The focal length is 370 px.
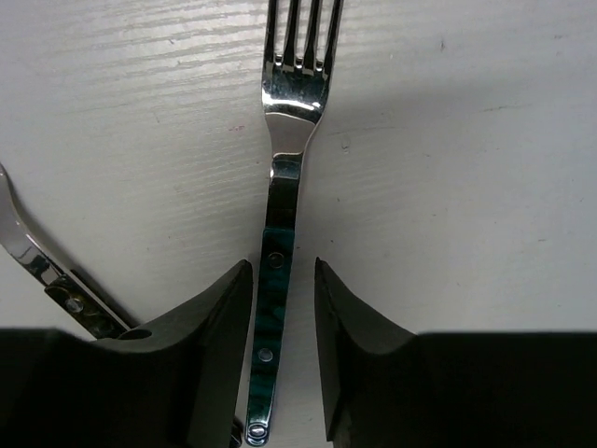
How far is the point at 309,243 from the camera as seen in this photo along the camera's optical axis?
0.150 m

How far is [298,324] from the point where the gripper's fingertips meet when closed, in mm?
30

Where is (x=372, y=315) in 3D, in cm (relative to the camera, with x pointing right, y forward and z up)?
(1.8, 9.0, -2.1)

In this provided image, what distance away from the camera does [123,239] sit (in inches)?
5.78

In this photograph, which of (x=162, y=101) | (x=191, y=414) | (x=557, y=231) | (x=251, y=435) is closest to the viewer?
(x=191, y=414)

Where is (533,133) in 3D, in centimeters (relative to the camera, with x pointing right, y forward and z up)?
(9.0, 13.8, 3.7)

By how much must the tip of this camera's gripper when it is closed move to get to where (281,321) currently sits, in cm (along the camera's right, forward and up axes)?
(-0.1, 0.3, -2.2)

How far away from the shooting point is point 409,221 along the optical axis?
148 mm

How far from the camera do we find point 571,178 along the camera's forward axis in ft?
0.476

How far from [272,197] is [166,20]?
0.070m

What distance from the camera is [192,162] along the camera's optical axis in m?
0.137

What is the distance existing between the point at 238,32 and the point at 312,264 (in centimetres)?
9.1

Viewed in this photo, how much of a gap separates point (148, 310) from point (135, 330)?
0.282 feet

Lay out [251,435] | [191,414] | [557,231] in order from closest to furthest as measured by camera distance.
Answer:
[191,414]
[557,231]
[251,435]

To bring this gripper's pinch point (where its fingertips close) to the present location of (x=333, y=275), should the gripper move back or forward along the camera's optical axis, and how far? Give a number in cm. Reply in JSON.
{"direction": "back", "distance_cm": 2.5}

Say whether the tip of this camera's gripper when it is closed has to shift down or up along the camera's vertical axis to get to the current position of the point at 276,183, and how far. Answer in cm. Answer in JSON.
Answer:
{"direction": "up", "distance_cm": 3.4}

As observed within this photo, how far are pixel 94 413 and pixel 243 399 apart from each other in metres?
0.148

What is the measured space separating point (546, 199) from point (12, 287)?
22.5cm

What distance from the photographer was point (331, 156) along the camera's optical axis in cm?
13.8

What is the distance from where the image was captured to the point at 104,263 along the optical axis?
0.150 m

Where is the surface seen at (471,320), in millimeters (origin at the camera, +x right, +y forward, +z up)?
(79, 166, -42)

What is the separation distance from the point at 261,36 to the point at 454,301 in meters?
0.133

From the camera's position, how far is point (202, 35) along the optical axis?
4.83 inches

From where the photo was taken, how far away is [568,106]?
135 millimetres

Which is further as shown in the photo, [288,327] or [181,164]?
[288,327]

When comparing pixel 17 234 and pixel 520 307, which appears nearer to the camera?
pixel 17 234
